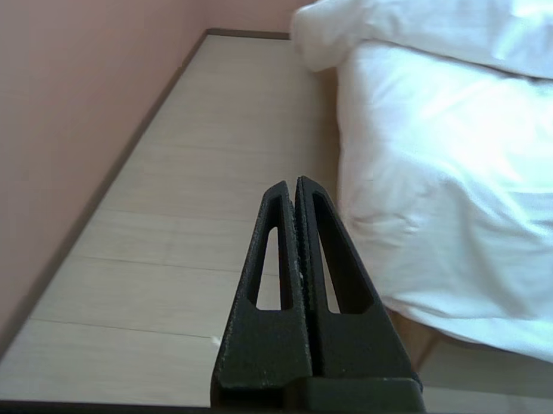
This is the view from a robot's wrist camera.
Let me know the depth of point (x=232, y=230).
111.3 centimeters
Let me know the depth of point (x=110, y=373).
78.1 centimeters
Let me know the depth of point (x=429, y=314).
56.5 centimeters
